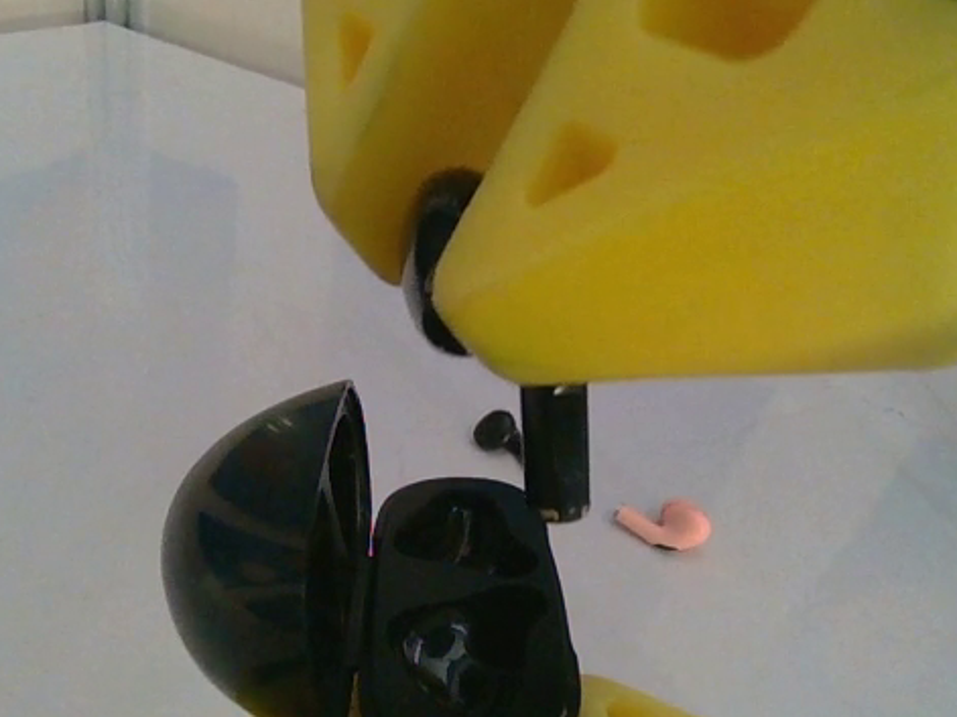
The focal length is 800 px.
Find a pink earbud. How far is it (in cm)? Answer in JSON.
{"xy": [673, 525], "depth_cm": 27.5}
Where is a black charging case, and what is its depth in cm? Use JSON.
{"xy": [470, 624], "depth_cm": 7.8}
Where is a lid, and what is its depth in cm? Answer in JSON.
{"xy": [261, 555], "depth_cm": 6.4}
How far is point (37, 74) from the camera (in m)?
0.509
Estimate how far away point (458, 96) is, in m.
0.064
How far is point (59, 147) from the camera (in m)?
0.429
